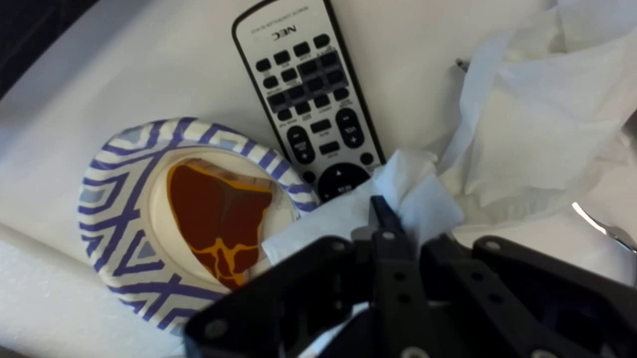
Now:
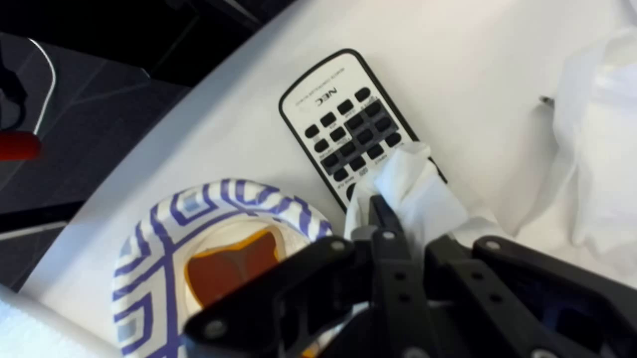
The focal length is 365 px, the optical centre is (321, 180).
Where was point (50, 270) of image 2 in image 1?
out of view
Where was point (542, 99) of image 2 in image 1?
[457, 63]
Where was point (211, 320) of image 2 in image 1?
on the gripper
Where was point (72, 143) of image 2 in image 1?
out of view
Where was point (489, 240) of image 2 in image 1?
on the gripper
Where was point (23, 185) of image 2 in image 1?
out of view
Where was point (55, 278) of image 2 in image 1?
out of view
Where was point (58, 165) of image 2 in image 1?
out of view
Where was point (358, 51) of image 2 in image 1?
out of view
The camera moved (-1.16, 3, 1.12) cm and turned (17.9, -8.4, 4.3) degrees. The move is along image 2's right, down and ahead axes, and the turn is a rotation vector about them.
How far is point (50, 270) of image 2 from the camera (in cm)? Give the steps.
In image 1: out of view, so can't triangulate
Depth: about 25.8 cm
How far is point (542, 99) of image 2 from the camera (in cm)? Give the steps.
In image 1: (457, 63)
Lens distortion: small
Corrected for the turn = (457, 63) rotated by (-17.9, 8.4, -4.3) degrees = (507, 165)
Disparity in y = 165 - 99 = 66 px
Pixels from centre = 165 - 180 = -15 px
Depth = (focal length * move down - pixels from centre * move ahead) / disparity = (365 * 3 - (-15) * 1.12) / 66 = (1095 - (-16.8)) / 66 = 1111.8 / 66 = 16.8 cm
